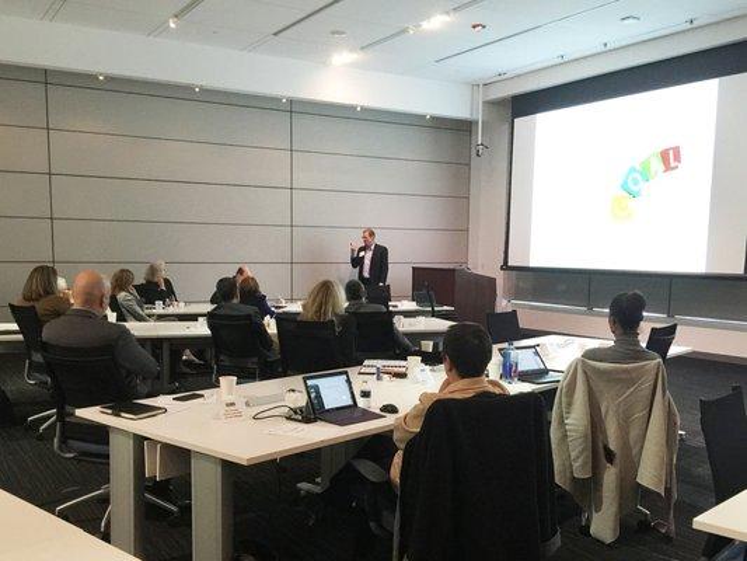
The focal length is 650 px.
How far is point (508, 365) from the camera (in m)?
3.865
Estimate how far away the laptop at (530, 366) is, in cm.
398.4
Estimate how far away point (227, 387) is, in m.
3.111
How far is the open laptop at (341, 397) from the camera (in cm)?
299.2
